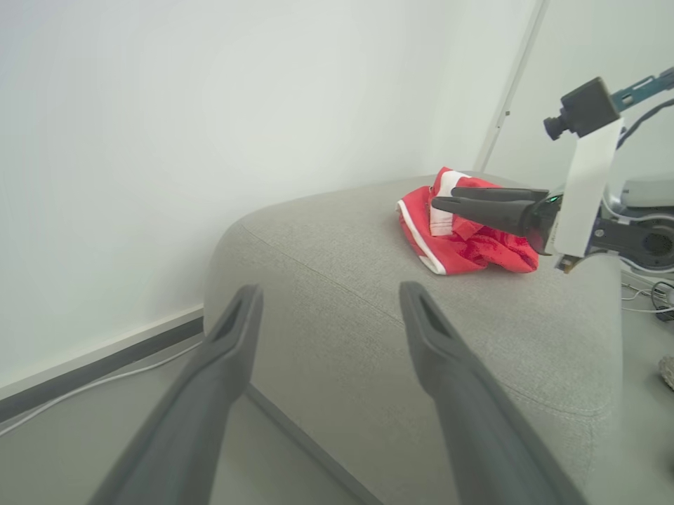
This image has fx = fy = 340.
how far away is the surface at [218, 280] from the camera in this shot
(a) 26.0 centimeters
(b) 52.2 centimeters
(b)

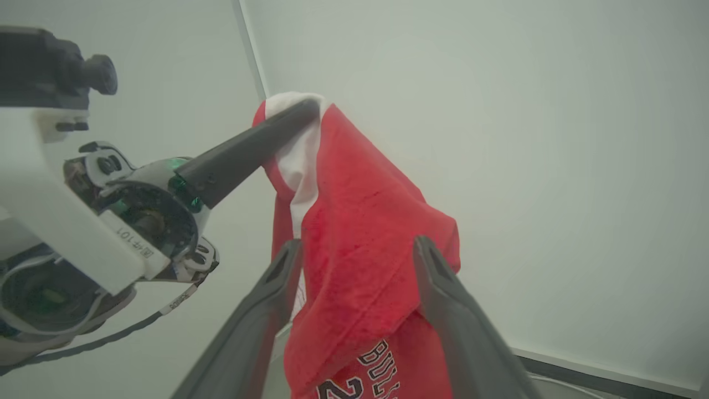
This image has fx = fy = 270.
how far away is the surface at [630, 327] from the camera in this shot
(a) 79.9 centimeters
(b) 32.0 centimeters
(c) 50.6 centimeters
(c)

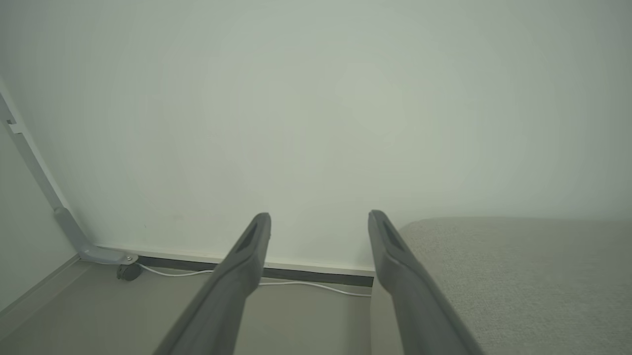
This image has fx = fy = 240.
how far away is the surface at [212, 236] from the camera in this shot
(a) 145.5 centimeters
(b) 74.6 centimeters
(b)

